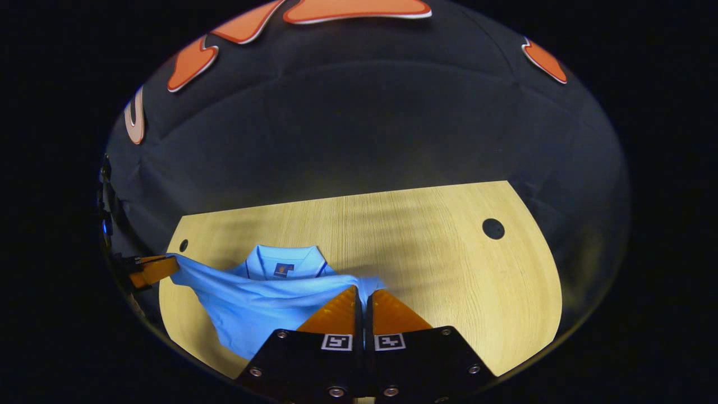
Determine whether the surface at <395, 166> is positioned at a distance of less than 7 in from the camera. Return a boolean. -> false
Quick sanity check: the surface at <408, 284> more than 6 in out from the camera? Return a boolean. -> true
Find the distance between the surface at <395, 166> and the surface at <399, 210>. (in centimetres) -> 10.3
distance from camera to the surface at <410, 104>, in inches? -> 7.4
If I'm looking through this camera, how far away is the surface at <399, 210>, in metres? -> 0.359
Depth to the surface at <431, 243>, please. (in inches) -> 11.7
